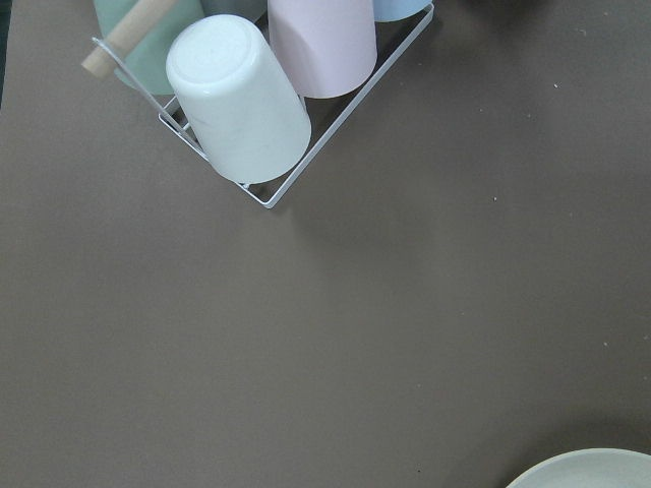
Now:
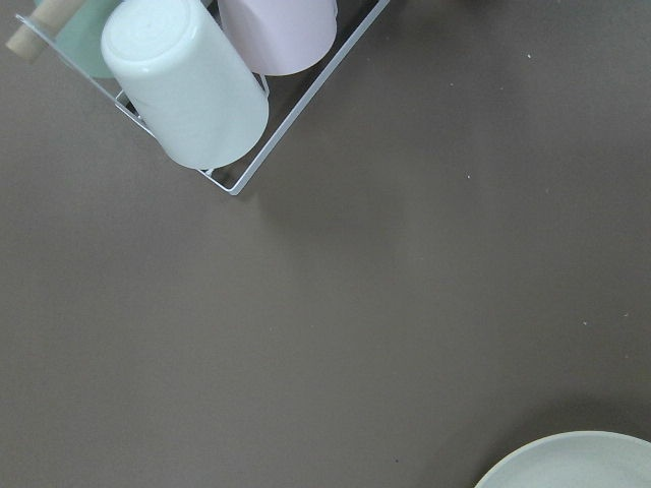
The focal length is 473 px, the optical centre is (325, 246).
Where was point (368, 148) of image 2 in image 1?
[399, 168]
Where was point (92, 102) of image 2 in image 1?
[136, 115]
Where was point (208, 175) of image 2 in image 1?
[245, 188]
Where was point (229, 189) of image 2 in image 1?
[264, 202]
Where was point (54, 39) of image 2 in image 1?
[124, 60]
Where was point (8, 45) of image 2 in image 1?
[84, 64]
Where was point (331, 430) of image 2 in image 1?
[355, 438]
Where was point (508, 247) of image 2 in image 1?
[531, 268]
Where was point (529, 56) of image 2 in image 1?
[555, 86]
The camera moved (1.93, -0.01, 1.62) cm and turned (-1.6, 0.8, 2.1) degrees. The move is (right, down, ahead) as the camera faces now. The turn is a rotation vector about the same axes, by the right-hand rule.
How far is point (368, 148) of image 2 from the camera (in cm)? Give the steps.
In image 1: (399, 168)
Lens distortion: small
Without the rotation = (399, 168) rotated by (1.6, -0.8, -2.1) degrees = (389, 152)
Shift in x = 389 - 368 = 21 px
Pixels from centre = 389 - 325 = 64 px
Depth = (focal length * move right - pixels from centre * move ahead) / shift = (473 * 1.93 - 64 * 1.62) / 21 = (912.89 - 103.68) / 21 = 809.21 / 21 = 38.5 cm
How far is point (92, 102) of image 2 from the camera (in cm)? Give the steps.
In image 1: (136, 115)
Lens distortion: small
Without the rotation = (136, 115) rotated by (1.6, -0.8, -2.1) degrees = (122, 107)
Shift in x = 122 - 92 = 30 px
Pixels from centre = 122 - 325 = -203 px
Depth = (focal length * move right - pixels from centre * move ahead) / shift = (473 * 1.93 - (-203) * 1.62) / 30 = (912.89 - (-328.86)) / 30 = 1241.75 / 30 = 41.4 cm
